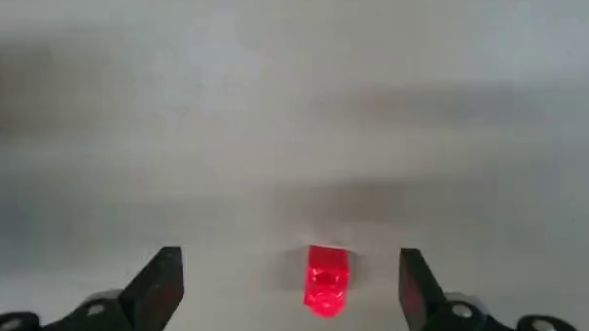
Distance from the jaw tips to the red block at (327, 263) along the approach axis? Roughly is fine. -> Depth-wise, along the approach, the red block at (327, 263) lies in front of the fingers by 5 inches.
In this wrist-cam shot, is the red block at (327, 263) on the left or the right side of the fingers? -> In this image, the red block at (327, 263) sits on the gripper's right.
